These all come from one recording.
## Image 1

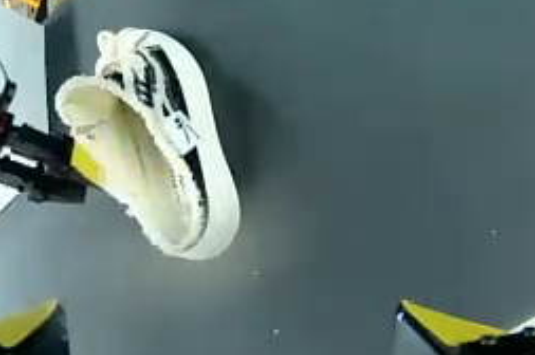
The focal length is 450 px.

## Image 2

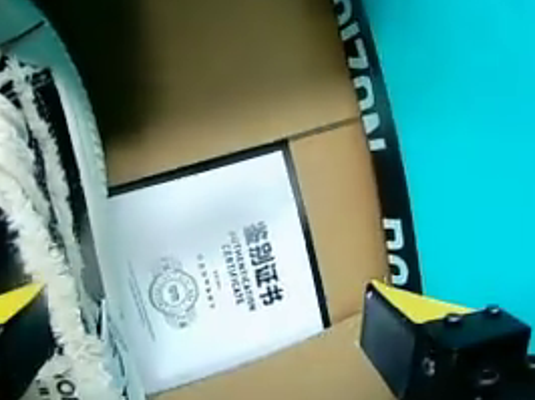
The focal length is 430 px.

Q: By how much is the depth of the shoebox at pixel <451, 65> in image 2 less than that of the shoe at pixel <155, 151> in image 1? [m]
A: 0.205 meters
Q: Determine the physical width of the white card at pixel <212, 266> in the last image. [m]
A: 0.102 meters
